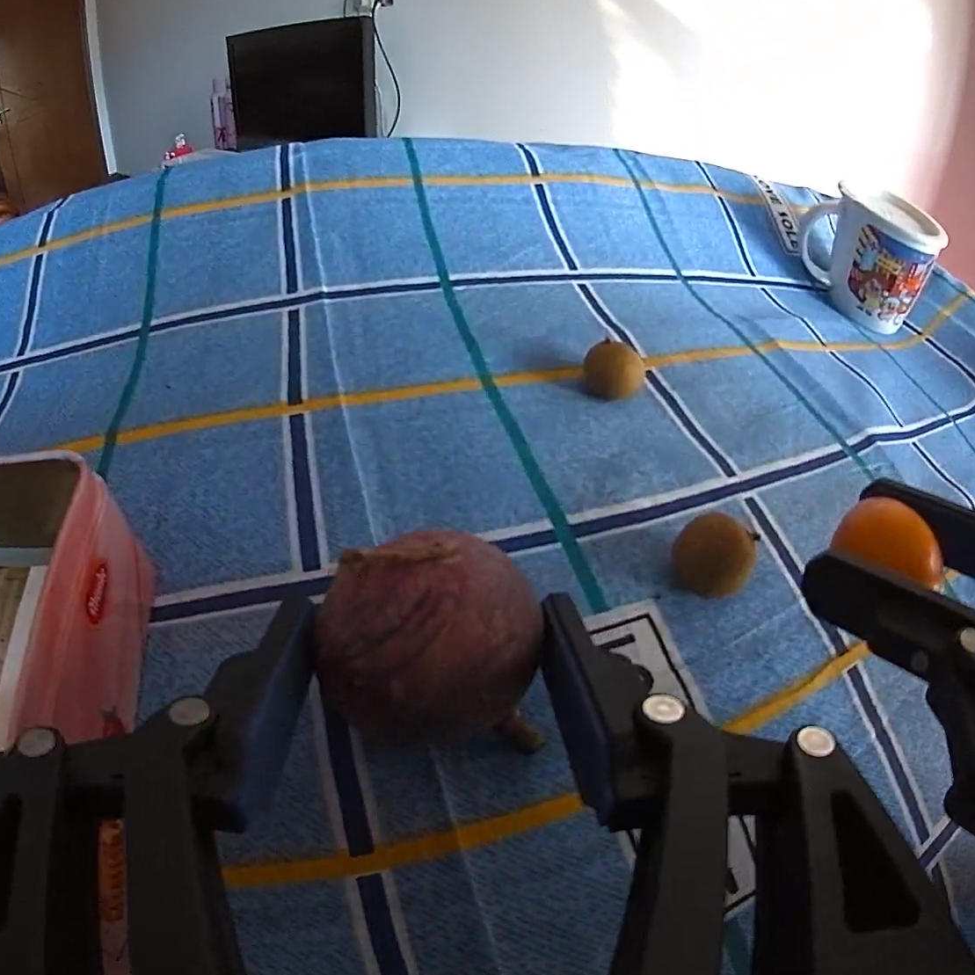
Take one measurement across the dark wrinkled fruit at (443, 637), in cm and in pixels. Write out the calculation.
Real span ~ 4.5 cm
Opposite edges: (315, 637), (541, 637)
Span in pixels = 541 - 315 = 226 px
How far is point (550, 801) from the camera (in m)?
0.11
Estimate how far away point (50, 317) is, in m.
0.23
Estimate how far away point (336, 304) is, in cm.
25.1
